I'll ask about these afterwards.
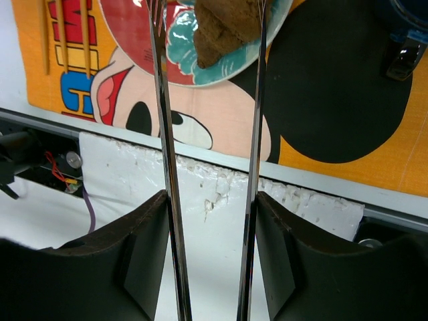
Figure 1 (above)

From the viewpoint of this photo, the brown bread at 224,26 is 23.0cm away.
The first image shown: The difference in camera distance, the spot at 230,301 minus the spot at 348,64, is 17.5cm.
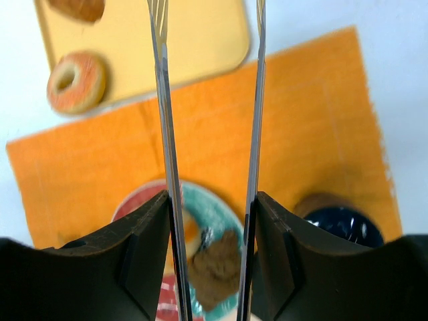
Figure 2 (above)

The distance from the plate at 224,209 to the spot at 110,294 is 29.1cm.
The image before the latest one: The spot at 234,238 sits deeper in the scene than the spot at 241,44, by 12.1cm.
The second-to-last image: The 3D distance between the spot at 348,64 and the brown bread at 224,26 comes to 12.4cm.
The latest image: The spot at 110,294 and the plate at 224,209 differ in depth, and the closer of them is the spot at 110,294.
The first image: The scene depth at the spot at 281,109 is 28.7cm.
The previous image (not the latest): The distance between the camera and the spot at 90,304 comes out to 6.0cm.
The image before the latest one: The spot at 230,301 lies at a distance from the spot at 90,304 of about 41.8cm.
